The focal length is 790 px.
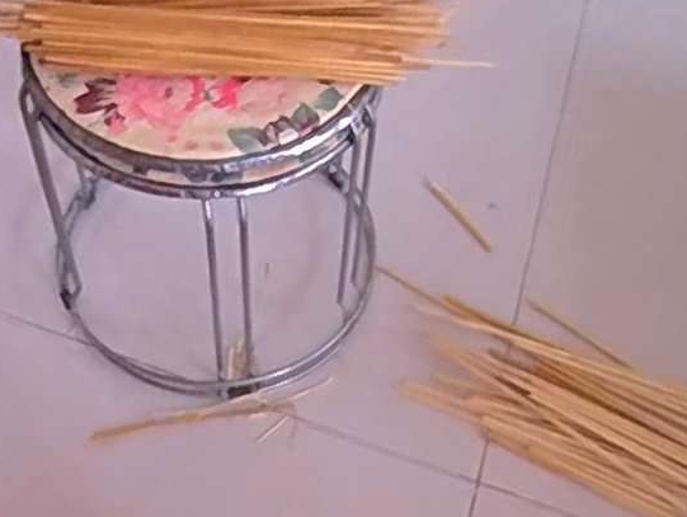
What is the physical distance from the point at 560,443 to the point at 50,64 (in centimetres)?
60.0

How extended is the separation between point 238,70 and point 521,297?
463 millimetres

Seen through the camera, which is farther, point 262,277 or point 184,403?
point 262,277

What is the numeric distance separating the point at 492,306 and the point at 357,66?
389 mm

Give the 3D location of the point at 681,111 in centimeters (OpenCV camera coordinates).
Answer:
(48.4, -21.1, 114.5)

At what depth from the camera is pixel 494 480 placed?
799mm

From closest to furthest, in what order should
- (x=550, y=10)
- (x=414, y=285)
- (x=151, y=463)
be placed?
(x=151, y=463), (x=414, y=285), (x=550, y=10)

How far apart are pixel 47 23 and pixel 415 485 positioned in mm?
539

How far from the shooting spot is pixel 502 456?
0.809 meters

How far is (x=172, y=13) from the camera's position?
0.596 metres

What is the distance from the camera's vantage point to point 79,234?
91.3cm

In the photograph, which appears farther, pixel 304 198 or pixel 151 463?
pixel 304 198

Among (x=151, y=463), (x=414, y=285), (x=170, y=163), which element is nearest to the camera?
(x=170, y=163)

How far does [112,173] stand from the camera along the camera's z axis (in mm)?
586

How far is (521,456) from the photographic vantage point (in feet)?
2.659

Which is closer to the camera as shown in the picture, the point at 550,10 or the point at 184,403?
the point at 184,403

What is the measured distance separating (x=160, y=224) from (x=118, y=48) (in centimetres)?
33.2

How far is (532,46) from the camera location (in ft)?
3.810

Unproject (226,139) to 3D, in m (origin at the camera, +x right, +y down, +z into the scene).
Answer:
(-0.085, -0.086, 0.572)

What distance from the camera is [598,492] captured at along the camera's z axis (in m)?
0.803

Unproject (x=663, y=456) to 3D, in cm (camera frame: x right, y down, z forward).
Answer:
(33.0, 20.4, 82.7)

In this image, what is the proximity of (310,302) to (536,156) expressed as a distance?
0.376 m

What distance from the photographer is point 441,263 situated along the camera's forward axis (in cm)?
91.3
